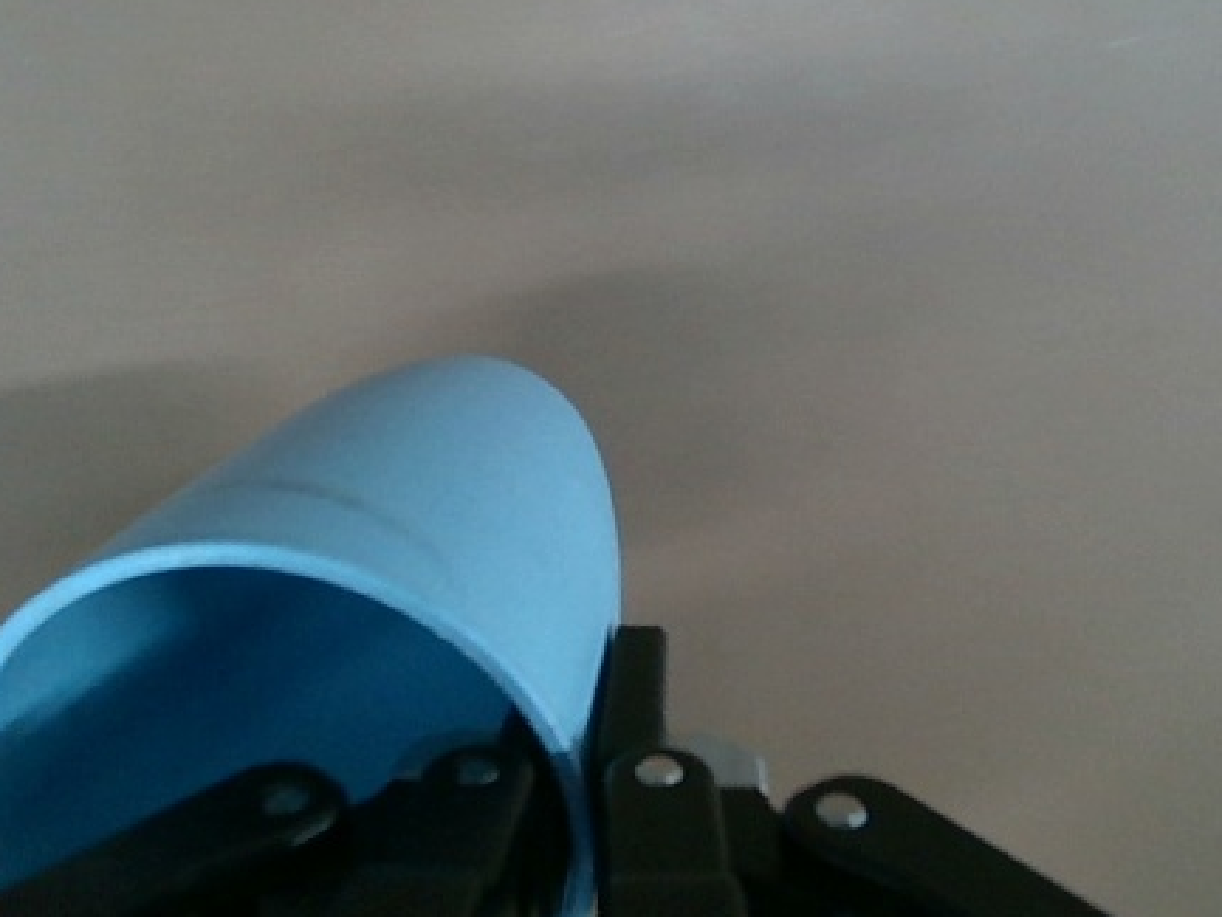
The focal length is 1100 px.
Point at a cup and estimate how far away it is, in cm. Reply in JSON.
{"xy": [320, 678], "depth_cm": 19.0}
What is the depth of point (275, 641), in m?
0.188
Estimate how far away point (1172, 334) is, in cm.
43.3
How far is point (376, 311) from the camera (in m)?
0.298
